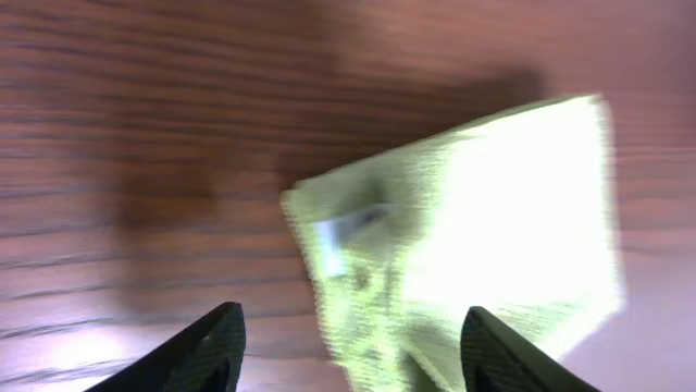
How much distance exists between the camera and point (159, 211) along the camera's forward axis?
120 millimetres

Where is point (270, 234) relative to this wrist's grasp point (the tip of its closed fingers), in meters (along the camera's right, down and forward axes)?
(-0.031, -0.019, 0.044)

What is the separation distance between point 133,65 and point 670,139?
387 millimetres

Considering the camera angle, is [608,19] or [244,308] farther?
[608,19]

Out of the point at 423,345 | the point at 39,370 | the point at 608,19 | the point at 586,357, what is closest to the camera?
the point at 39,370

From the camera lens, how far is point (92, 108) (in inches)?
4.32

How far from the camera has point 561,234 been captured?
175 millimetres

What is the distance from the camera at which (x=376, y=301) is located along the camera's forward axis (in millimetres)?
134

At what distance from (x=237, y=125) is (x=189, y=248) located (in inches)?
1.88

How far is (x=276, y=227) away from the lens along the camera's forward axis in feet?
0.461

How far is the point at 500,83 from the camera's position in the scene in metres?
0.194

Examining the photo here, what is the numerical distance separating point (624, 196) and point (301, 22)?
10.67 inches

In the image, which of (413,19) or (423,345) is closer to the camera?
(423,345)

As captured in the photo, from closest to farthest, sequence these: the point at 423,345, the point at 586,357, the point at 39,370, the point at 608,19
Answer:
the point at 39,370, the point at 423,345, the point at 608,19, the point at 586,357

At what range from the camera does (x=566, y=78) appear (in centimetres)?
22.1

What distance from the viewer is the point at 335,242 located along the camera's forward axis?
0.429ft

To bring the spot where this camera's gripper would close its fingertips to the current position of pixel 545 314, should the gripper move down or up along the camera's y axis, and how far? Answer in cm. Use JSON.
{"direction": "down", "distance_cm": 2.4}

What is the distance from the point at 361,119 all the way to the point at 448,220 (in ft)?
0.187

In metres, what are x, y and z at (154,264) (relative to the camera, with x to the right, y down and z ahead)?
(-0.068, 0.023, 0.121)

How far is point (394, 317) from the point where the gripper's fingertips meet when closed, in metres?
0.047

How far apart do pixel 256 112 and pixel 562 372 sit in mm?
120

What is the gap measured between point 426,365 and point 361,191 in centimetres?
7.3

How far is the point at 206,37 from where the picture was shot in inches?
4.85

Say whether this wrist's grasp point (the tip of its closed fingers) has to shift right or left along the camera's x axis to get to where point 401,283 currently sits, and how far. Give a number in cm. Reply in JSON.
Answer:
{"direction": "right", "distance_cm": 2.0}

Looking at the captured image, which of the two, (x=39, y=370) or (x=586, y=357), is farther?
(x=586, y=357)

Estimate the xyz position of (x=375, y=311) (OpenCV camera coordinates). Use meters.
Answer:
(0.009, 0.044, 0.135)

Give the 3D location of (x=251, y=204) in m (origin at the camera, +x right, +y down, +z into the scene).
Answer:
(-0.038, 0.003, 0.135)
